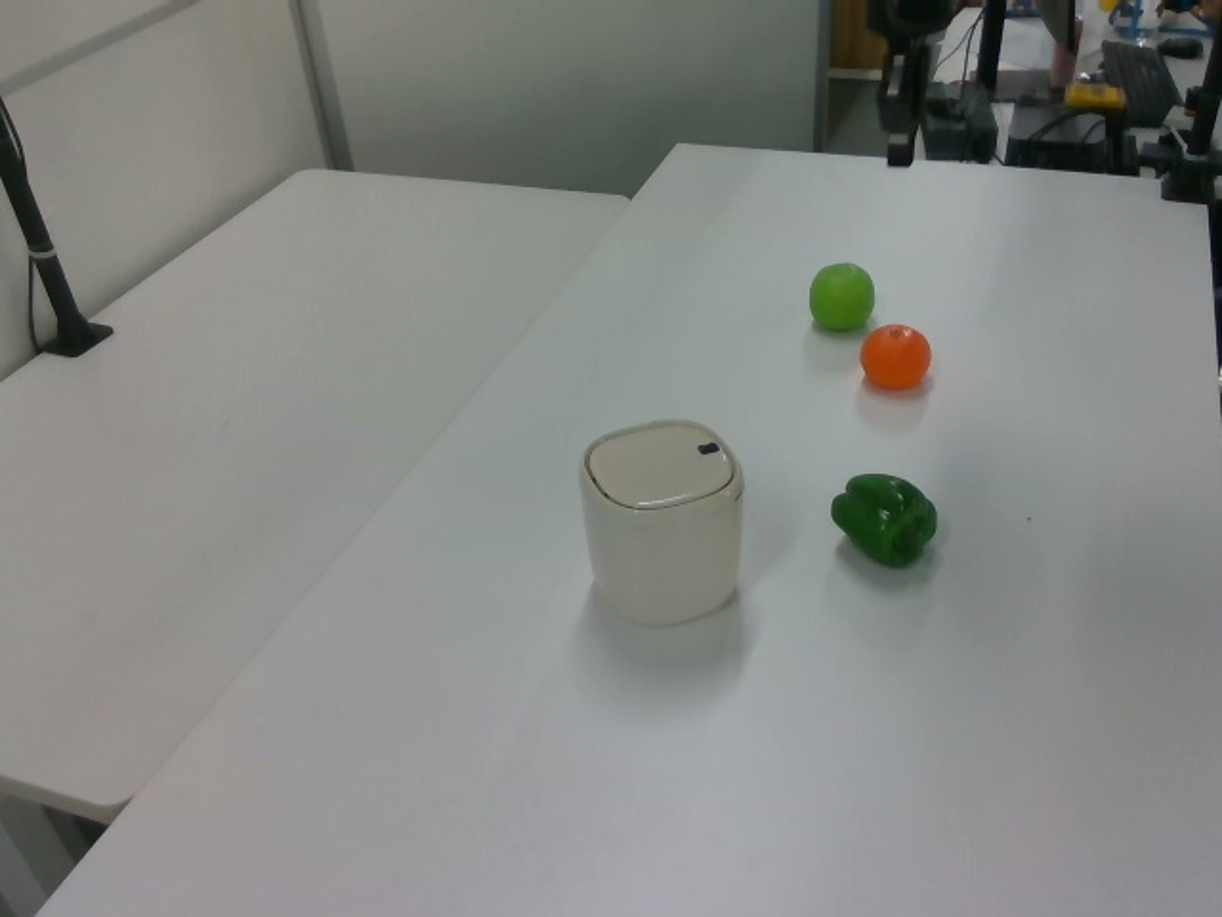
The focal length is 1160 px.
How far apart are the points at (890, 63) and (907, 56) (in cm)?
1.5
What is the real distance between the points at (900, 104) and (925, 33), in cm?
5.9
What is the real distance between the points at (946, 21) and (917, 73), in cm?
4.8
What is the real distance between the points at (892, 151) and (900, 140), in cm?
1.2
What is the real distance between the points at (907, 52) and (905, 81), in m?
0.027
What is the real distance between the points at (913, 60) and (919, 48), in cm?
2.6
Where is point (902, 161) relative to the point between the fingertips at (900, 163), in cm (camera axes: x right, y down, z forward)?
-0.2, 0.2, -1.5
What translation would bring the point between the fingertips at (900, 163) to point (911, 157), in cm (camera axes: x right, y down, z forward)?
0.7, -0.2, -1.4
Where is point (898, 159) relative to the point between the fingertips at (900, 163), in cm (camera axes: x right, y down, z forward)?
-0.6, 0.1, -1.6
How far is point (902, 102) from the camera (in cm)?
98.7
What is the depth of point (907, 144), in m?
1.060
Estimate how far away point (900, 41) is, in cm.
97.9
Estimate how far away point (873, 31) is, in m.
0.990
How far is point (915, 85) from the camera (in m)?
1.016
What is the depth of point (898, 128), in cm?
103.4
